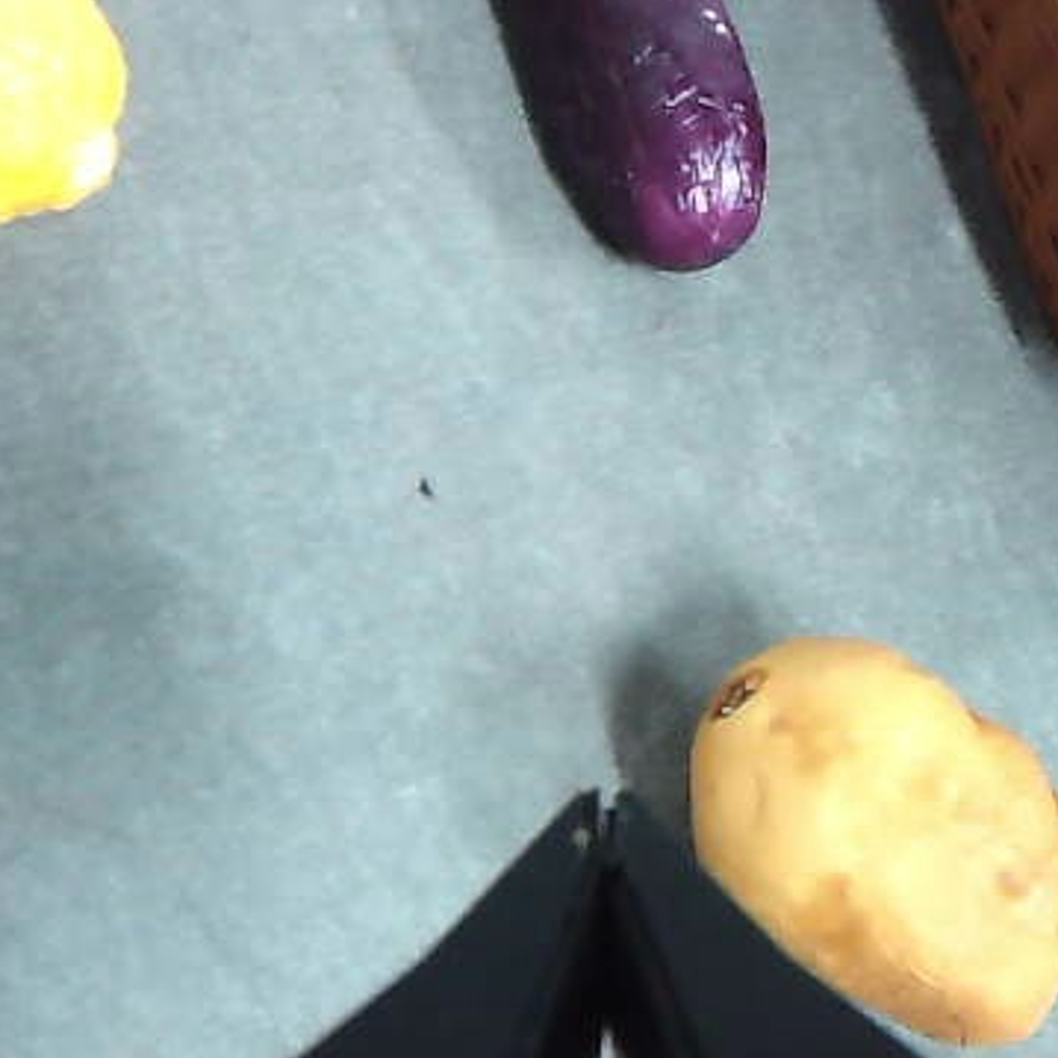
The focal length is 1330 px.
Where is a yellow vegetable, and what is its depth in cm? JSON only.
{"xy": [885, 829], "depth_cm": 23.1}
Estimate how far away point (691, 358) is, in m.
0.305
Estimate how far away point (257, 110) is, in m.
0.264
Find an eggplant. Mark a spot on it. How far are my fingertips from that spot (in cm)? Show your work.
Where the fingertips would meet: pixel (602, 837), depth ≈ 13.3 cm
Eggplant: pixel (611, 13), depth ≈ 27.8 cm
Forward = object depth - fingertip depth = 27.8 - 13.3 = 14.5 cm
Right of the fingertips ≈ 0.2 cm
Down from the fingertips ≈ -14.2 cm
Distance = sqrt(forward^2 + right^2 + down^2) = sqrt(14.5^2 + 0.2^2 + (-14.2)^2) = 20.3 cm
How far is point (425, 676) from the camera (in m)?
0.251
